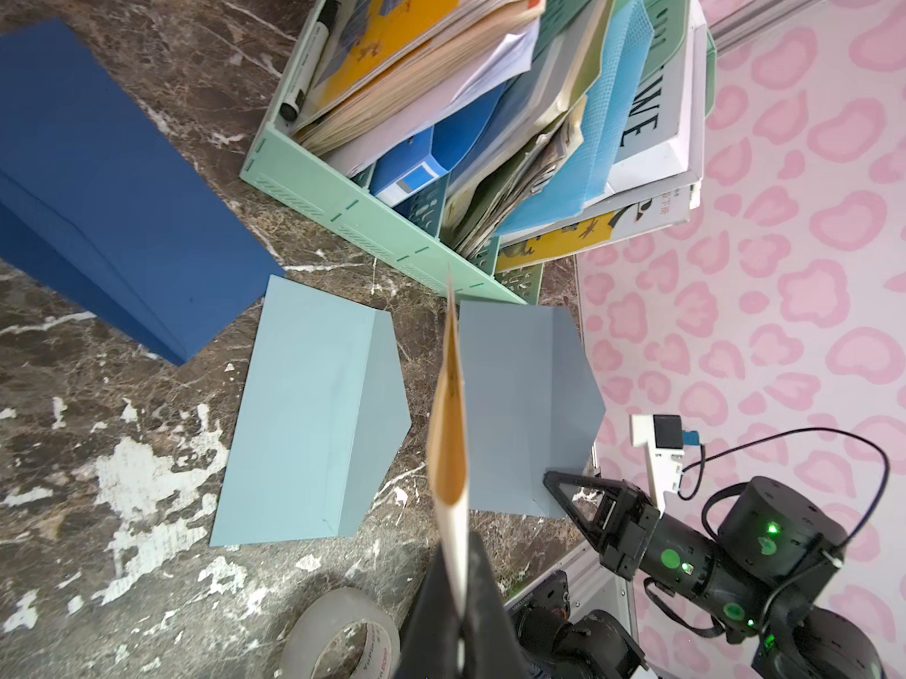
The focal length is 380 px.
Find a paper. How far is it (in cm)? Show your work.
Pixel: (324, 412)
Endpoints: (239, 409), (400, 446)
Size in pixels = √((400 - 239)² + (446 - 409)²) = 165 px
Physical size ≈ 16.3 cm
Depth = focal length · physical size / size in pixels = 380 · 16.3 / 165 = 37.5 cm
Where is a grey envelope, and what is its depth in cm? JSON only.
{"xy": [529, 381], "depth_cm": 43.1}
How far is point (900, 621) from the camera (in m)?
0.50
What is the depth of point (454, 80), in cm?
24.4
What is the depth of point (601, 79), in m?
0.29
